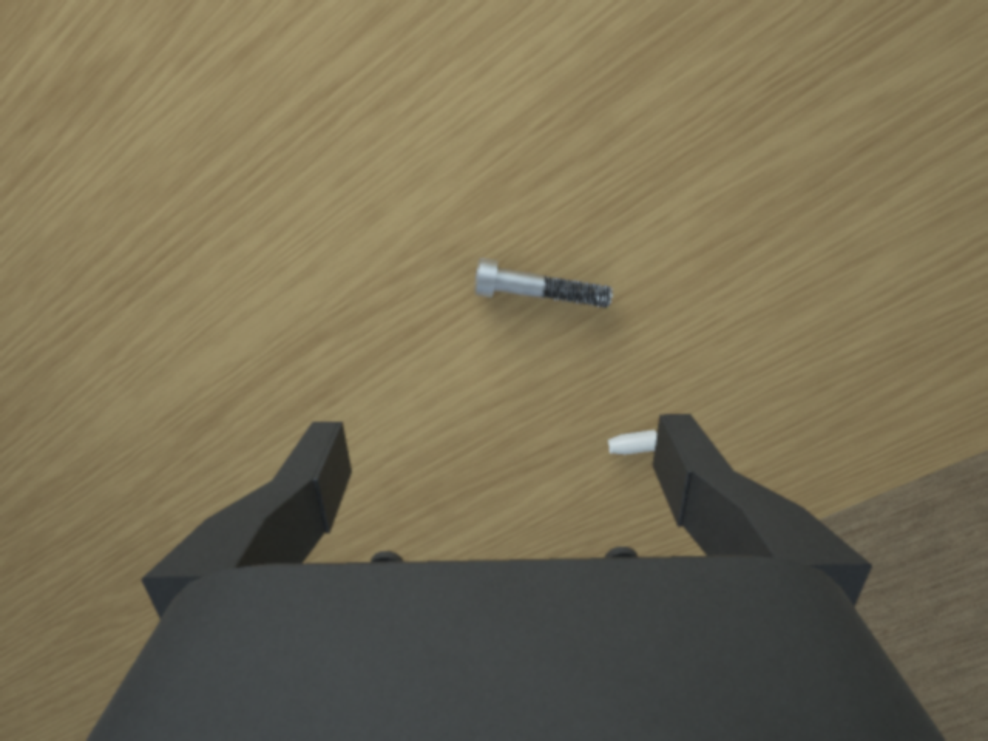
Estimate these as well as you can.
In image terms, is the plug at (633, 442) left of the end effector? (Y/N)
N
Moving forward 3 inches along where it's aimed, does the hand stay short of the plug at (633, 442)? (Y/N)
Y
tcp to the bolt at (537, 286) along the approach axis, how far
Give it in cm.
9.8 centimeters
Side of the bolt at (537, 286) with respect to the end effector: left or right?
right
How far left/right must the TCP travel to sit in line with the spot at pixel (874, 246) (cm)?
right by 15.4 centimeters
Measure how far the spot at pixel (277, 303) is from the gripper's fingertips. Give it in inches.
5.8 inches
